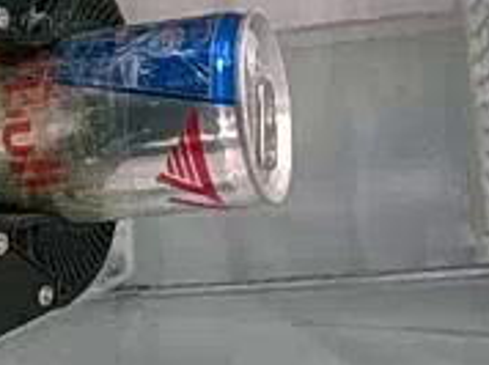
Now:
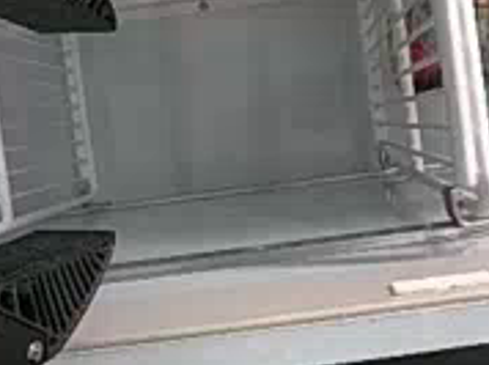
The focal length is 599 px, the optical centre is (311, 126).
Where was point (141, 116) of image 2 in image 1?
hidden
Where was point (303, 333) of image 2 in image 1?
out of view
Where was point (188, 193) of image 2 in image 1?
[242, 276]
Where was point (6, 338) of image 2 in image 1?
on the gripper
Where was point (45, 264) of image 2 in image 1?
on the gripper
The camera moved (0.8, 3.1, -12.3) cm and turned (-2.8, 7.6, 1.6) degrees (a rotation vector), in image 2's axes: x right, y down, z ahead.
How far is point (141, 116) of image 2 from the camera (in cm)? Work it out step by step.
In image 1: hidden, so can't triangulate
Depth ≈ 58.1 cm
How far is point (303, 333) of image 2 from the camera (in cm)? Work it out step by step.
In image 1: out of view, so can't triangulate
Depth ≈ 18.3 cm
